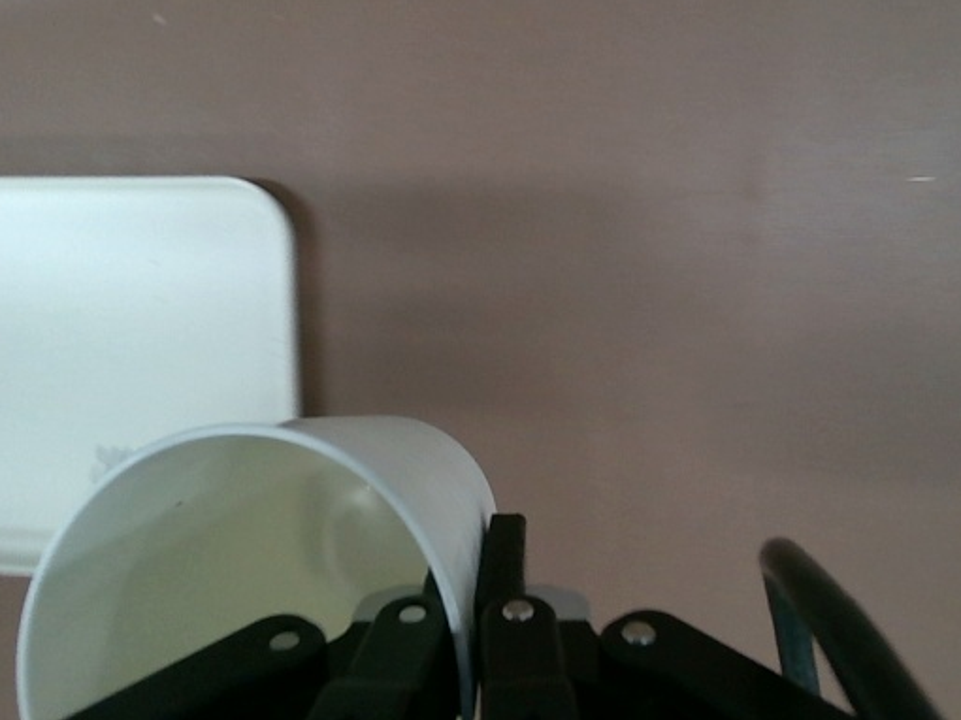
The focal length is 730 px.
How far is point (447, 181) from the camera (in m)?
0.36
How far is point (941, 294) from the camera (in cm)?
33.8
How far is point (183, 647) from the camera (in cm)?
16.0
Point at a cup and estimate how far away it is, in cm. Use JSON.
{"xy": [227, 526], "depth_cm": 17.4}
